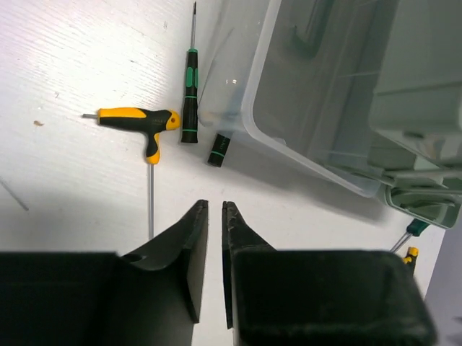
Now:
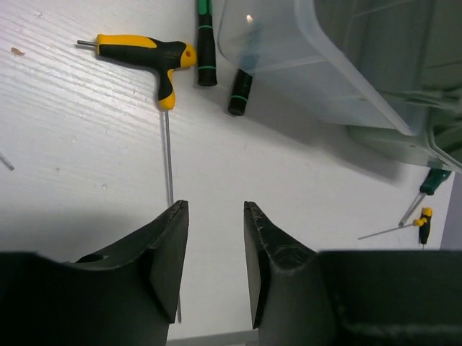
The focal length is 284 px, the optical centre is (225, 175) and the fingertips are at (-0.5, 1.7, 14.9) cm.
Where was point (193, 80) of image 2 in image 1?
[178, 138]
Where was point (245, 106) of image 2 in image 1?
[222, 160]
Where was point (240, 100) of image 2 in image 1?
[217, 156]
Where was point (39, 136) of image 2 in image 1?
[49, 185]
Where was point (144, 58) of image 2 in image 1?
[136, 125]
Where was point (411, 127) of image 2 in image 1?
[366, 190]
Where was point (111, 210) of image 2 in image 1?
[101, 242]
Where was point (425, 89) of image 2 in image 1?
[371, 166]
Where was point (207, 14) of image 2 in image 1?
[193, 87]
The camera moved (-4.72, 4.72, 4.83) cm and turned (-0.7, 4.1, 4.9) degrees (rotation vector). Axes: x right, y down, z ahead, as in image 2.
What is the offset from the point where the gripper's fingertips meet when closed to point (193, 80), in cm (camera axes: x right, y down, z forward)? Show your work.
In image 1: (178, 138)
Lens distortion: small
Corrected for the turn = (178, 138) rotated by (0.7, -4.1, -4.9) degrees = (154, 139)
Shift in y = 139 - 80 = 59 px
Pixels from centre = 139 - 175 = -36 px
Depth = (focal length · move down - pixels from centre · move ahead) / shift = (284 · 4.72 - (-36) · 4.83) / 59 = (1340.48 - (-173.88)) / 59 = 1514.36 / 59 = 25.7 cm
Right of the camera = (x - centre x) · depth / focal length = (193 - 225) · 25.7 / 284 = -2.9 cm
Down from the camera = (y - centre y) · depth / focal length = (80 - 175) · 25.7 / 284 = -8.6 cm
From the fingertips = (right, down, depth) - fingertips = (-2.9, -8.6, 25.7) - (-0.5, 1.7, 14.9) = (-2.4, -10.3, 10.8) cm
Between the fingers? no
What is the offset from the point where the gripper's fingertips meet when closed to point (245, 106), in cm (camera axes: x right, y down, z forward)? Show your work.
In image 1: (222, 160)
Lens distortion: small
Corrected for the turn = (222, 160) rotated by (0.7, -4.1, -4.9) degrees = (200, 158)
Shift in y = 158 - 106 = 52 px
Pixels from centre = 158 - 175 = -17 px
Depth = (focal length · move down - pixels from centre · move ahead) / shift = (284 · 4.72 - (-17) · 4.83) / 52 = (1340.48 - (-82.11)) / 52 = 1422.59 / 52 = 27.4 cm
Right of the camera = (x - centre x) · depth / focal length = (245 - 225) · 27.4 / 284 = 1.9 cm
Down from the camera = (y - centre y) · depth / focal length = (106 - 175) · 27.4 / 284 = -6.7 cm
From the fingertips = (right, down, depth) - fingertips = (1.9, -6.7, 27.4) - (-0.5, 1.7, 14.9) = (2.4, -8.4, 12.5) cm
Between the fingers? no
